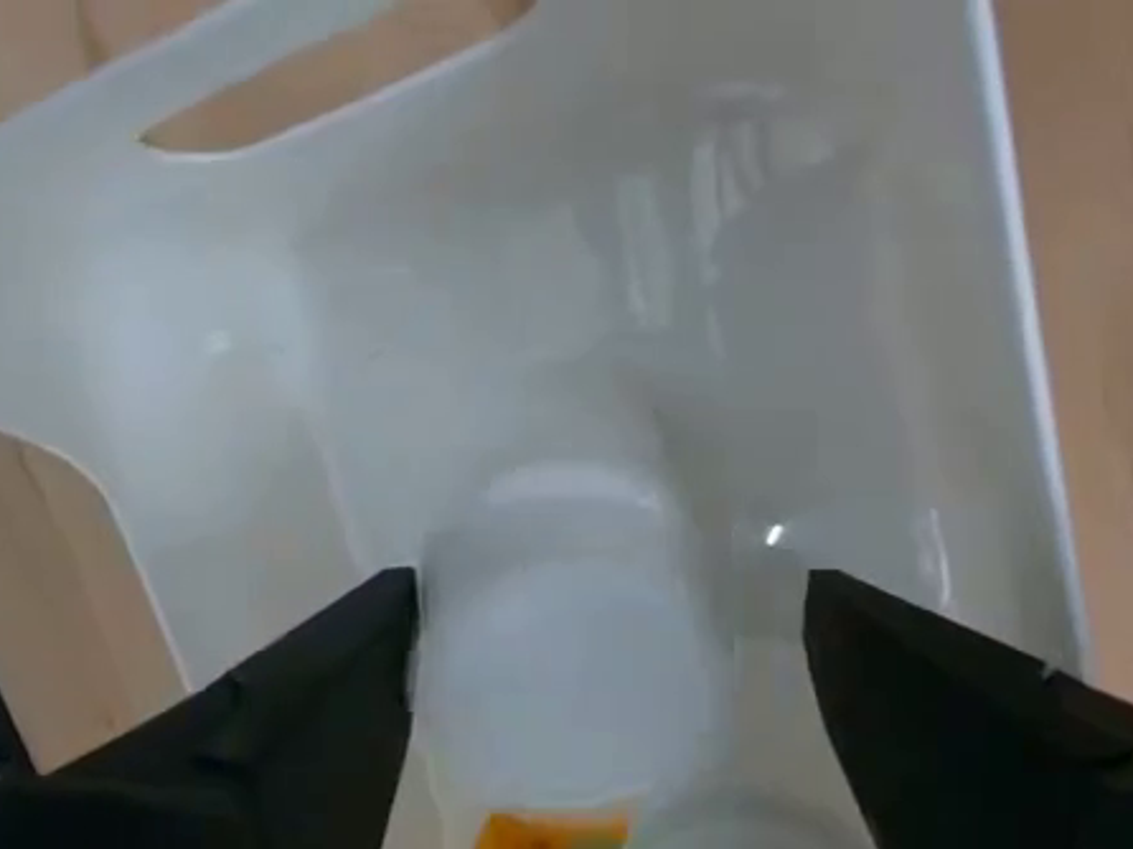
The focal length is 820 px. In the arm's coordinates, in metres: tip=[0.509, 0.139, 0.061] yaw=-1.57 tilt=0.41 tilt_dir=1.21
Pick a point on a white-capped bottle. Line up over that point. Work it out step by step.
White-capped bottle: pixel (570, 646)
Where the gripper would land: (623, 599)
Offset right in the image: about -0.004 m
Offset up in the image: about -0.003 m
Image right, in the arm's axes = (cos(yaw), sin(yaw)) = (cos(-1.57), sin(-1.57)) = (0.001, -1.000)
Image up, in the arm's axes = (-sin(yaw), cos(yaw)) = (1.000, 0.001)
Move = offset right * image right + offset up * image up = -0.004 * (0.001, -1.000) + (-0.003) * (1.000, 0.001) = (-0.003, 0.004) m
Target = tip + move = (0.509, 0.139) + (-0.003, 0.004) = (0.506, 0.143) m
Distance to move = sqrt((-0.003)^2 + 0.004^2) = 0.005 m
Lined up already (within 0.02 m)? 0.005 < 0.02, so yes
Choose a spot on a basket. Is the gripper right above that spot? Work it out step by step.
Basket: pixel (176, 303)
Where the gripper would land: (623, 599)
Offset right in the image: about -0.128 m
Offset up in the image: about 0.036 m
Image right, in the arm's axes = (cos(yaw), sin(yaw)) = (cos(-1.57), sin(-1.57)) = (0.001, -1.000)
Image up, in the arm's axes = (-sin(yaw), cos(yaw)) = (1.000, 0.001)
Move = offset right * image right + offset up * image up = -0.128 * (0.001, -1.000) + 0.036 * (1.000, 0.001) = (0.036, 0.128) m
Target = tip + move = (0.509, 0.139) + (0.036, 0.128) = (0.545, 0.267) m
Distance to move = sqrt(0.036^2 + 0.128^2) = 0.133 m
Lined up (within 0.02 m)? 0.133 >= 0.02, so no
